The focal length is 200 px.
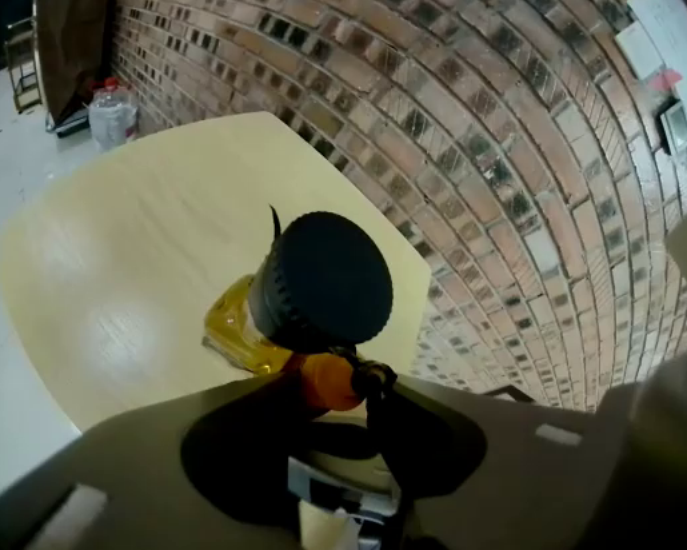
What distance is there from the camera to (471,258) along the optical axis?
1.501 ft

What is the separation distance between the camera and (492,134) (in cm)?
28.1

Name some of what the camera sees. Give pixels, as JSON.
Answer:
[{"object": "black ribbed cap", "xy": [322, 283]}]

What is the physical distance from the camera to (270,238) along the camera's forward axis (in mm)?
281

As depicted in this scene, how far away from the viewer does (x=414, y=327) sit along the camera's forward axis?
1.263 feet

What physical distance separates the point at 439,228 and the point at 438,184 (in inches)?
4.16

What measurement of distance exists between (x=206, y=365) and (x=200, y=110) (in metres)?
0.832

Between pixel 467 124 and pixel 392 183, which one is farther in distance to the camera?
pixel 392 183

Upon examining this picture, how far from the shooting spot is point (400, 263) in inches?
17.60

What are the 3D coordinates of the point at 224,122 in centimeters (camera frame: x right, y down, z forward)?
(-24.4, -32.4, 32.1)

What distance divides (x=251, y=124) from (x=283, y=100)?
0.396ft

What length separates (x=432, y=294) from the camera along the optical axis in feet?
1.909

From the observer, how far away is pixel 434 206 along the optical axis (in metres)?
0.425

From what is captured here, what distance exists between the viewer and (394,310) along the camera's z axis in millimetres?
371

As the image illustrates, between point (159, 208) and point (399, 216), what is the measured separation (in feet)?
1.566

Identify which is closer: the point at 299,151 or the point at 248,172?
the point at 248,172

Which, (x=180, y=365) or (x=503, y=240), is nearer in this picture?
(x=180, y=365)

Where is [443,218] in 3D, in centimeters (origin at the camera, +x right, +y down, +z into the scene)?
(23.2, -13.1, 43.3)
